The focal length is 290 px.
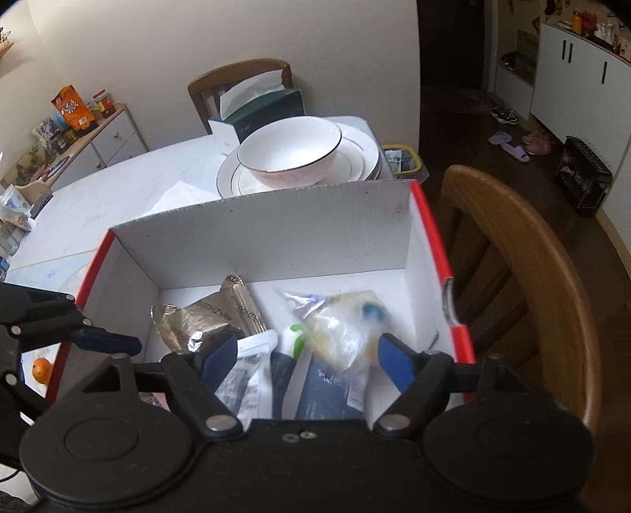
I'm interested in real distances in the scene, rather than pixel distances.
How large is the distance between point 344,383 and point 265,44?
1.165m

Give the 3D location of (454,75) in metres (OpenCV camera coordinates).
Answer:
(1.356, -1.804, 2.046)

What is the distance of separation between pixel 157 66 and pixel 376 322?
4.321 feet

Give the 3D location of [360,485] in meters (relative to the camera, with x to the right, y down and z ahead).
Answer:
(0.008, 0.036, 0.038)

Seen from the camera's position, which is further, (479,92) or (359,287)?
(479,92)

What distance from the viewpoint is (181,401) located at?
6.4 cm

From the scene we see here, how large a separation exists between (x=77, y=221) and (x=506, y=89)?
2.953 meters

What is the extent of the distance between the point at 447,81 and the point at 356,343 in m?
2.924

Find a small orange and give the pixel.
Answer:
(42, 369)

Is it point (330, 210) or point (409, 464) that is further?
point (330, 210)

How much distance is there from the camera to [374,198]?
0.695ft

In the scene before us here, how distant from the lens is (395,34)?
80.2 centimetres

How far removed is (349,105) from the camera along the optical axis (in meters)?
1.076

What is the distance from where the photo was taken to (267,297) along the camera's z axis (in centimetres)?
28.6

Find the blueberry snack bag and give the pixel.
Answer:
(343,328)

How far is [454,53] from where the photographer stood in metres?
1.871

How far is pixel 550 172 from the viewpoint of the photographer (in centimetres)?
136.7

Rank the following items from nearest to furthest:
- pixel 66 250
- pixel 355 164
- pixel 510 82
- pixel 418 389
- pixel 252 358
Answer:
pixel 418 389 → pixel 252 358 → pixel 355 164 → pixel 66 250 → pixel 510 82

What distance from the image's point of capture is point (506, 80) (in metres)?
1.712
